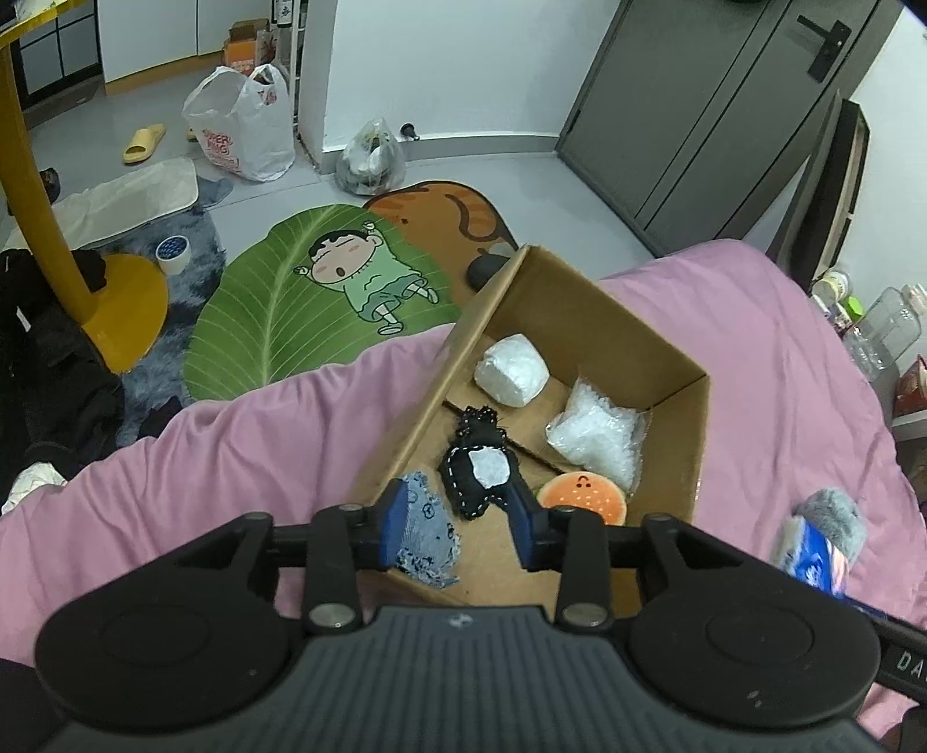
1. I'm curious, is the white wad wider than 0.03 m? True or false?
true
2. which way does the cardboard box located at (667, 359) move in the image to get to the blue patterned cloth located at (429, 530), up or down?
down
3. right or left: where does the blue patterned cloth located at (429, 530) have to go to get to the yellow stand located at (116, 302)?
left
4. Taking the yellow stand located at (116, 302) as reference, does the white wad lie to the right or left of it in the picture?
right
5. To place the black stitched plush at the yellow stand located at (116, 302), would a person move it down or up in the picture?
up
6. If a person carried the yellow stand located at (116, 302) to the white wad, would they be moving it farther from the camera or closer to the camera?
closer
